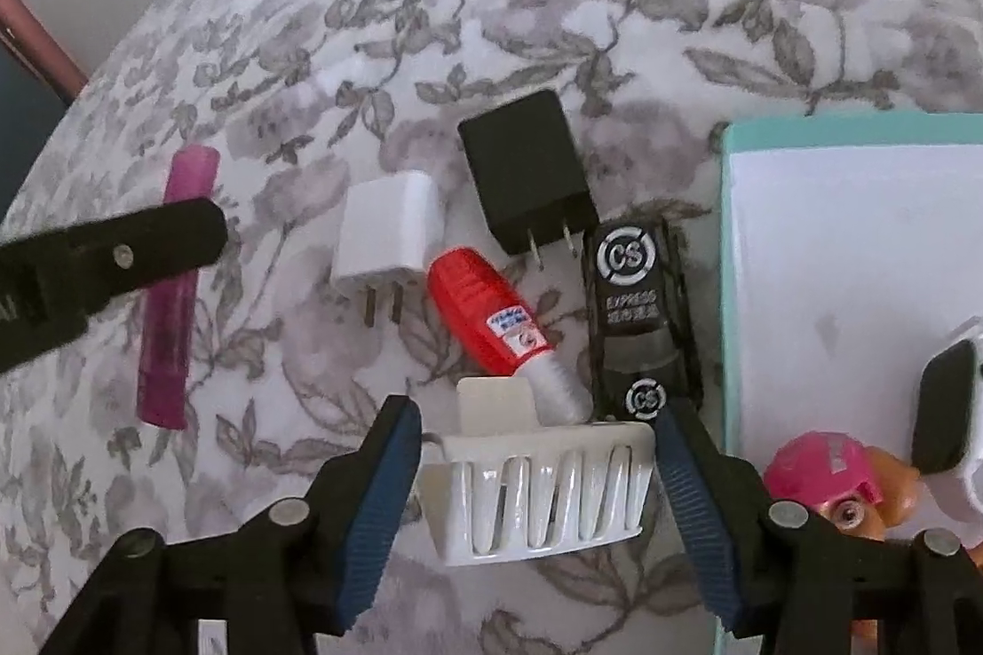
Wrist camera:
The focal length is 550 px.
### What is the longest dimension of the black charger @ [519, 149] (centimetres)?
5.5 cm

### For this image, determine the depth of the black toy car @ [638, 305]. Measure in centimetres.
15.4 cm

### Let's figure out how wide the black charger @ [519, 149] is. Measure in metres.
0.037 m

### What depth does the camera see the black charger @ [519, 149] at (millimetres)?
194 mm

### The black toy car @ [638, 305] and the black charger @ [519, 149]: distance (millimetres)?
75 mm

